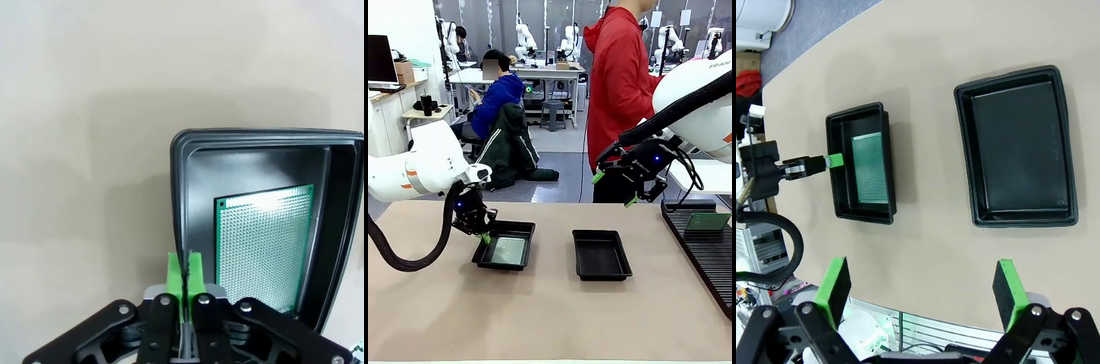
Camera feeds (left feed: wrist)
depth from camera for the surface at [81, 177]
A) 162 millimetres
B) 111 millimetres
A
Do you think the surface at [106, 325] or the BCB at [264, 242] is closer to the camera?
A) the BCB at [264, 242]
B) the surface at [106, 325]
B
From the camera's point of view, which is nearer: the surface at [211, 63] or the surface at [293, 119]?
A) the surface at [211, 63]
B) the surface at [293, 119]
A
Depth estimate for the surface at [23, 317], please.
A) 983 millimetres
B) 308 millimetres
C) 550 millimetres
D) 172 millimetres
D
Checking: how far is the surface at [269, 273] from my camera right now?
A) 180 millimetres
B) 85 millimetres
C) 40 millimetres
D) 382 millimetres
A
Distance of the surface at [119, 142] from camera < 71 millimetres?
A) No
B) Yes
A
